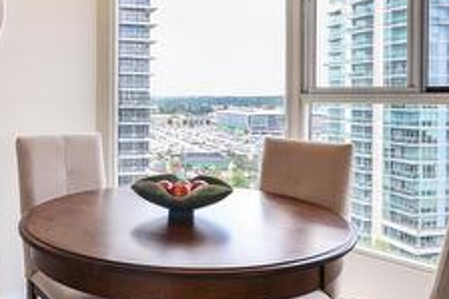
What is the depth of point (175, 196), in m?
1.73
